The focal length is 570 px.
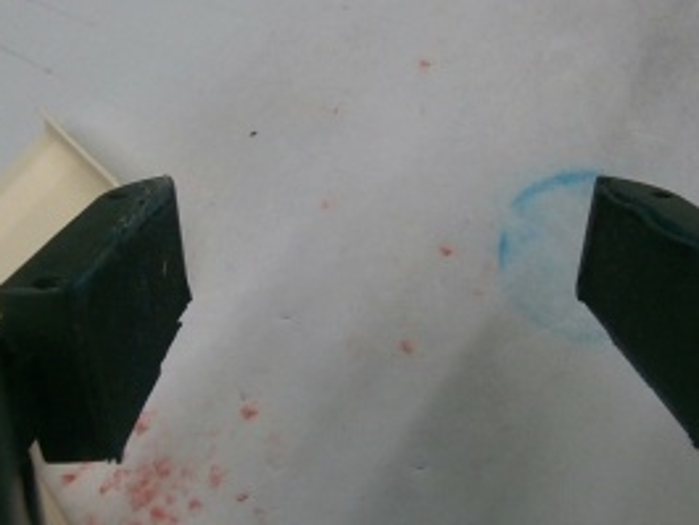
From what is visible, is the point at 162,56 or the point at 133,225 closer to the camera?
the point at 133,225

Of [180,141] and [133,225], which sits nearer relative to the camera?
[133,225]

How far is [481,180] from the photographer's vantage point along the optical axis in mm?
164

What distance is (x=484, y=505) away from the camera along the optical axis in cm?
12.7

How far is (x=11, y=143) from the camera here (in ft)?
0.771

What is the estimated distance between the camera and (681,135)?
15.2cm

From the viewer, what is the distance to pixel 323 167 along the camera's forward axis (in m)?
0.182

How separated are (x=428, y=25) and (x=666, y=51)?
7.6 centimetres

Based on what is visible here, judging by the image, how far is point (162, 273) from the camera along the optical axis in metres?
0.101

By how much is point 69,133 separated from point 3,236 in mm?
48

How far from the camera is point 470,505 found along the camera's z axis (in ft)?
0.420

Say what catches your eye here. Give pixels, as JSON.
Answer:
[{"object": "faint blue ring", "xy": [547, 251]}]

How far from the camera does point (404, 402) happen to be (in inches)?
5.60

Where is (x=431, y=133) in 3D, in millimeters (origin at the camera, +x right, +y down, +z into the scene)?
(25, -40, 176)

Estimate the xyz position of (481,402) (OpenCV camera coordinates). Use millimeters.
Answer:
(32, 33, 137)

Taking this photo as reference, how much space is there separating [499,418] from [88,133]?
187 mm

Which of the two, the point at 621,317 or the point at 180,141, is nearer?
the point at 621,317

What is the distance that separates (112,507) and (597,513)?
0.119 metres
